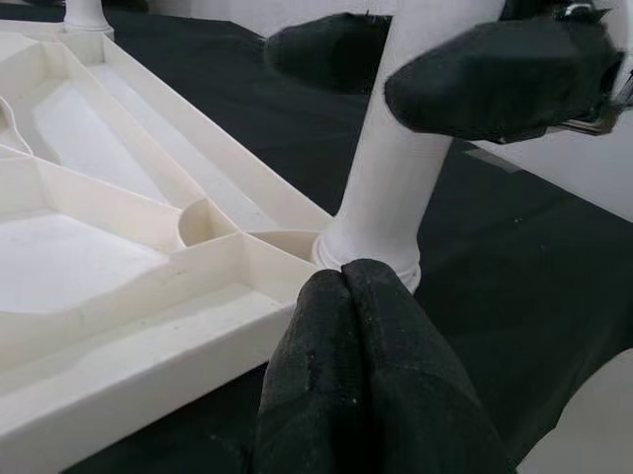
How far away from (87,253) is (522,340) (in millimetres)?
251

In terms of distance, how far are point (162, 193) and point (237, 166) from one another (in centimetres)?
5.5

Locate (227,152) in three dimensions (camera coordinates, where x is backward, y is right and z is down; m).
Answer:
(-0.296, -0.067, -0.063)

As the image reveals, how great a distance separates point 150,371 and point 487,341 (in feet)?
0.600

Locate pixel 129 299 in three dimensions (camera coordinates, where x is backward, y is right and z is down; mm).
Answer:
(-168, -79, 26)

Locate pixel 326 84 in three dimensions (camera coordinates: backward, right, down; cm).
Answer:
(-17.2, 0.3, -6.6)

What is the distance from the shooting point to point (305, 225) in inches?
9.56

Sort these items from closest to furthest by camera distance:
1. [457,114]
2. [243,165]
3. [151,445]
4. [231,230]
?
[457,114] → [151,445] → [231,230] → [243,165]

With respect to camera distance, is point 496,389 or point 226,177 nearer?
point 496,389

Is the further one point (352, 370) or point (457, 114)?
point (457, 114)

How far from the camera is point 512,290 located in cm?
27.6

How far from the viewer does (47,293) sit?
0.617 feet

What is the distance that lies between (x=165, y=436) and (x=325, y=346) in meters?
0.119

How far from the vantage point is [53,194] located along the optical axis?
22.8 centimetres

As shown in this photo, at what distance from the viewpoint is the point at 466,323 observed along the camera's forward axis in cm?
24.1

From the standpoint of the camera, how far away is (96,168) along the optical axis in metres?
0.272

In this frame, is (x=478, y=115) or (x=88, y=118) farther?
(x=88, y=118)

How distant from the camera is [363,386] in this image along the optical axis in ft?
0.200

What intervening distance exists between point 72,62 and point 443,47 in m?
0.398

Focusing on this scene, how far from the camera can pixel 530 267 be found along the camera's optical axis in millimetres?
305

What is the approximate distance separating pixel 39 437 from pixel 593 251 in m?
0.399

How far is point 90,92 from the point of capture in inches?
13.87

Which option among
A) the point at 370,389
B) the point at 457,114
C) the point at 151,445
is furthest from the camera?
the point at 151,445
